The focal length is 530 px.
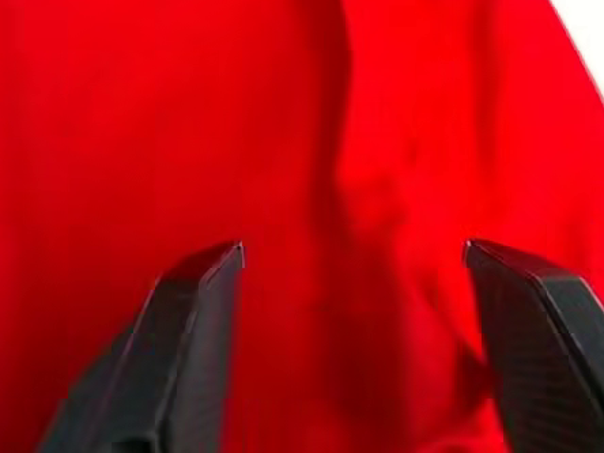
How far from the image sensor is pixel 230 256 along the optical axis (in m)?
0.088

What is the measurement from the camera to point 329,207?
0.109 metres

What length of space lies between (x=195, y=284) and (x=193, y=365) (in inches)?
0.44

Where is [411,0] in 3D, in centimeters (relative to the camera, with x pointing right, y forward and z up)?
(2.8, 13.4, 5.9)

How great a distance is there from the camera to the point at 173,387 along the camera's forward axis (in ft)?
0.205

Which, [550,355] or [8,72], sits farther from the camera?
[8,72]

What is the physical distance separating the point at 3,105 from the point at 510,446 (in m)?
0.120

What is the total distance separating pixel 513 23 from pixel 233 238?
8.9cm

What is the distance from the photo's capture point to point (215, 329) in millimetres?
78

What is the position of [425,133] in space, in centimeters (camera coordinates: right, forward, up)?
(2.9, 12.2, 2.1)

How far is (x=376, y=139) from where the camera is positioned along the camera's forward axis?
0.117m

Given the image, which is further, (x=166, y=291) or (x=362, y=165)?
(x=362, y=165)

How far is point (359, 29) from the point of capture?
0.130 meters

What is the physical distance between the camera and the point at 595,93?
13.0 cm

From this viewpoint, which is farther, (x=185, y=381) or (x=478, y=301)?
(x=478, y=301)

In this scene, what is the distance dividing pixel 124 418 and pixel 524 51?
0.119 meters

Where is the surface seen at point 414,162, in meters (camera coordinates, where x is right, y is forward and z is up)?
(0.025, 0.117, 0.014)

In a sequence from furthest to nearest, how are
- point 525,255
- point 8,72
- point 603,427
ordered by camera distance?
point 8,72, point 525,255, point 603,427

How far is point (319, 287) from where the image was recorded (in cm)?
10.2

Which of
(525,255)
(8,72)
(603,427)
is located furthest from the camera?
(8,72)

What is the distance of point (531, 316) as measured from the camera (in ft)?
0.230

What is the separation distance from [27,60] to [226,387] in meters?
0.090
